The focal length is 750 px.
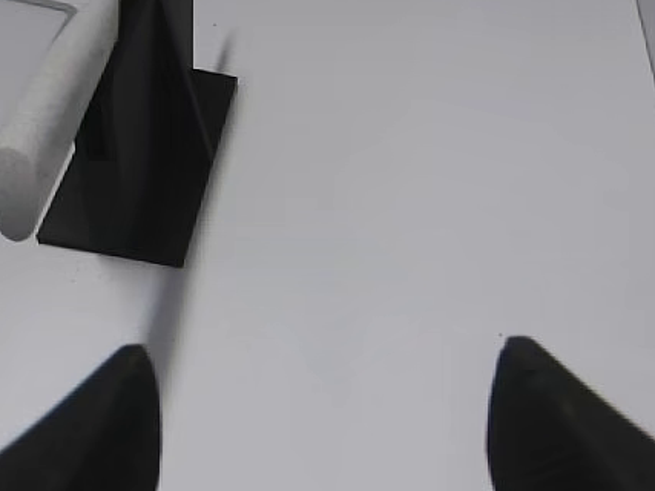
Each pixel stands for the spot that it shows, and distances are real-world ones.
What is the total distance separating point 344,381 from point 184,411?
80 millimetres

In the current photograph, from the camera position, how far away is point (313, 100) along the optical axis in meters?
0.505

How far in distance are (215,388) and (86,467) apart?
28.9 centimetres

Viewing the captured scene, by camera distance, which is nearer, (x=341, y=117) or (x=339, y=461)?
(x=339, y=461)

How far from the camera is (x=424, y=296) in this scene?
0.423 metres

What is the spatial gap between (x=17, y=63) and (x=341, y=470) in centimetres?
32.1

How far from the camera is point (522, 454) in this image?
0.105 meters

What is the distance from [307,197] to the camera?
0.454 m

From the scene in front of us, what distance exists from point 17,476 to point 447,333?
0.344 metres

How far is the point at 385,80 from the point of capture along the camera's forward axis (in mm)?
529

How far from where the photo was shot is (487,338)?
412 millimetres

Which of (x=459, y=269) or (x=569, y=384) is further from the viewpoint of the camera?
(x=459, y=269)

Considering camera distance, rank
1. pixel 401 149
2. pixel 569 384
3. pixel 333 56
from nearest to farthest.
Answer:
pixel 569 384, pixel 401 149, pixel 333 56

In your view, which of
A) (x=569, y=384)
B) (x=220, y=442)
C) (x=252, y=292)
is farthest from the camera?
(x=252, y=292)

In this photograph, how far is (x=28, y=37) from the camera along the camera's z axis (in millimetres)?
491

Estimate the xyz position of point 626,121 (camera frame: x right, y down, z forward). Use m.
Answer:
(0.214, -0.088, 0.538)

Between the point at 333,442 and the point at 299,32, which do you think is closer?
the point at 333,442

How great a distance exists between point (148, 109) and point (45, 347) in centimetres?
12.9

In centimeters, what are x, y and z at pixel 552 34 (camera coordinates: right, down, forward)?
(17.6, -16.5, 58.8)

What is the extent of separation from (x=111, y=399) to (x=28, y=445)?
0.012 meters

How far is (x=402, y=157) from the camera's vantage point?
48.6cm

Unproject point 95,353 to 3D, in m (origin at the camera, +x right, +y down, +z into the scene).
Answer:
(-0.114, 0.053, 0.373)

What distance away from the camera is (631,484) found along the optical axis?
7.9 centimetres
